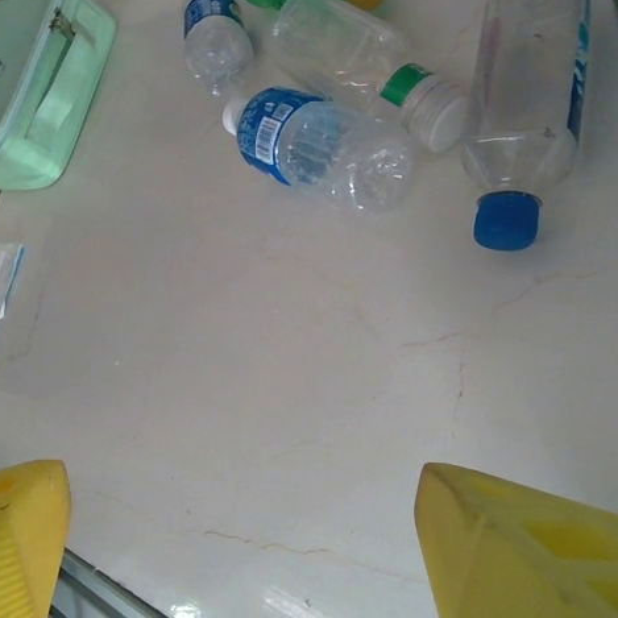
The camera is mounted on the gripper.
Question: To bring the blue-capped bottle at (x=529, y=104) horizontally closer to the blue-labelled bottle at (x=307, y=142), is moving it rightward in the image the wrong way?
Answer: yes

Question: Suppose the blue-capped bottle at (x=529, y=104) is to be moved into the blue-labelled bottle at (x=307, y=142)'s column of the photo. Is the needed shift toward the left?
Answer: yes

